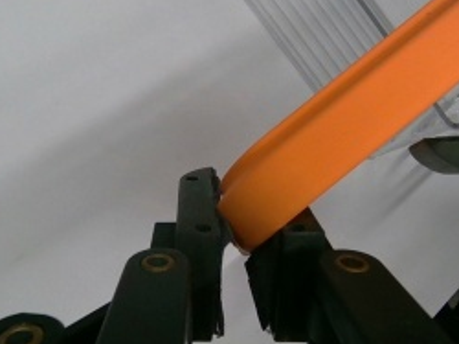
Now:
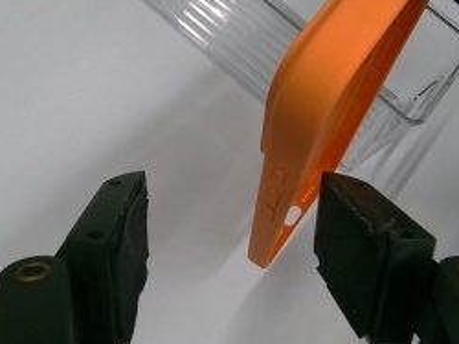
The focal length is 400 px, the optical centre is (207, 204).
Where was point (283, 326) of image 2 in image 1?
hidden
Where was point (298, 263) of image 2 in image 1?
hidden
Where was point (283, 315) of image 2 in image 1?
hidden
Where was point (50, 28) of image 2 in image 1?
out of view
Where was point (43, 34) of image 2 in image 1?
out of view
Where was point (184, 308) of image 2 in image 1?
hidden
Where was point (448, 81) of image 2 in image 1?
out of view
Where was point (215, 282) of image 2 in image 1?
hidden
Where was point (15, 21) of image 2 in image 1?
out of view
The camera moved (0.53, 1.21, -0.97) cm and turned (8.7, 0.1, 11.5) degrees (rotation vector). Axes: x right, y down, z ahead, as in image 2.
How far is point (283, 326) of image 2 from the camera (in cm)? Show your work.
In image 1: hidden, so can't triangulate
Depth ≈ 25.0 cm
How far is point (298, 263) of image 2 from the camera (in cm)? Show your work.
In image 1: hidden, so can't triangulate
Depth ≈ 26.6 cm
